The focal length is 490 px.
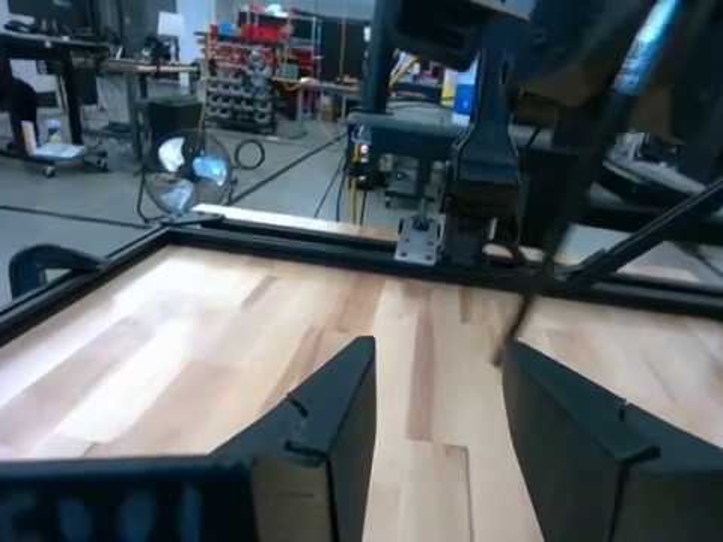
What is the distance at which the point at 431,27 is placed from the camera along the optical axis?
0.679ft

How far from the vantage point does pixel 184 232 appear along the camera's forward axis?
61.5cm

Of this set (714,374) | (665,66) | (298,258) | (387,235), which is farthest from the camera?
(387,235)

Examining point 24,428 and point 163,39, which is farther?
point 163,39

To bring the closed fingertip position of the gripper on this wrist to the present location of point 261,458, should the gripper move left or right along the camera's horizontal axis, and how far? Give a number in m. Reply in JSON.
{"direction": "left", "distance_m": 0.027}

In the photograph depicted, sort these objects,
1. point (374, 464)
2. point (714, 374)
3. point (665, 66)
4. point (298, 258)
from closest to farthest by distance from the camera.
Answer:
1. point (665, 66)
2. point (374, 464)
3. point (714, 374)
4. point (298, 258)

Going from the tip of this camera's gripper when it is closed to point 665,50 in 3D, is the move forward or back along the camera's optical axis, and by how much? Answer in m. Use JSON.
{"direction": "forward", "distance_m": 0.019}

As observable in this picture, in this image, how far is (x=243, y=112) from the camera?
4643 millimetres

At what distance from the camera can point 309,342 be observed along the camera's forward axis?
0.43 metres

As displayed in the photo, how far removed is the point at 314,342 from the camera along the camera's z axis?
435 millimetres

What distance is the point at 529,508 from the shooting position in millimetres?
281

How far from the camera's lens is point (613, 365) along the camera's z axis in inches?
17.18

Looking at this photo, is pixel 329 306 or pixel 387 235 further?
pixel 387 235

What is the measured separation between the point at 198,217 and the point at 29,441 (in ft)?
1.28

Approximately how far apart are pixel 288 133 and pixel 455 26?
205.88 inches

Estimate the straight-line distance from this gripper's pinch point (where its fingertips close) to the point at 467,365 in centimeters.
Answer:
32.5

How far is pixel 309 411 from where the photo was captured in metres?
0.07

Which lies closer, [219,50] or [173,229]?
[173,229]

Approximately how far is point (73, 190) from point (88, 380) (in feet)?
11.96

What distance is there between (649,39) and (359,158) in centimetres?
85.1

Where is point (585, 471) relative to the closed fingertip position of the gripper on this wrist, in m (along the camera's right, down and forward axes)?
(0.012, 0.008, -0.042)

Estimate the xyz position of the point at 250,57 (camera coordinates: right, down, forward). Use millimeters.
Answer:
(-973, -1891, 4420)

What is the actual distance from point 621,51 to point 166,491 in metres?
0.16

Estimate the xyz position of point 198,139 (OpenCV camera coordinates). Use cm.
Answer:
(-103.6, -84.2, 321.0)

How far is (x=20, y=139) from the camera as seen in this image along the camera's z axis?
3725 millimetres

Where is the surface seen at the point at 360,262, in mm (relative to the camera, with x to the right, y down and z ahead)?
(0, -10, 593)

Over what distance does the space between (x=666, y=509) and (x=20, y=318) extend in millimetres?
478
